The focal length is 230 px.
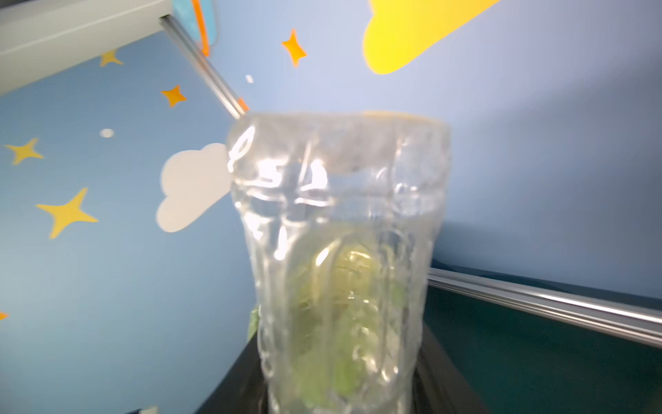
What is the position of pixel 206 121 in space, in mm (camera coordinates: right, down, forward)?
(-358, -180, 661)

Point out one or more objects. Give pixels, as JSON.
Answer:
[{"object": "clear plastic bottle", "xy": [340, 233]}]

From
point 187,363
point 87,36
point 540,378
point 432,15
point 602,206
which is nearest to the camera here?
point 432,15

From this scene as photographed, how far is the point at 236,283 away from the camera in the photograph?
0.66 metres

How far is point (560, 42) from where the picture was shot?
21.3cm

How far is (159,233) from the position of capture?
58.7 cm

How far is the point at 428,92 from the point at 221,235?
60.9 centimetres

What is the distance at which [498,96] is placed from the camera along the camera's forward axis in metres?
0.27

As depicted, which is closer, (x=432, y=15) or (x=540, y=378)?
(x=432, y=15)

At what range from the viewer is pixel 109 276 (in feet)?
1.75

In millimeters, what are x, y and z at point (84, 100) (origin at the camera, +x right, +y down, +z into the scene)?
(-579, -193, 541)

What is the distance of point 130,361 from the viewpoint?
540 millimetres

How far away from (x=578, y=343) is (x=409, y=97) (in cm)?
45.4

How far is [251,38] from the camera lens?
473 millimetres

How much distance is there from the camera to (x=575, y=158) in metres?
0.27

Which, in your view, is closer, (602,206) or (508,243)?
(602,206)

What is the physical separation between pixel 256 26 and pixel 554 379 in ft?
2.46

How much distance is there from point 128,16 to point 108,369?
0.76 meters
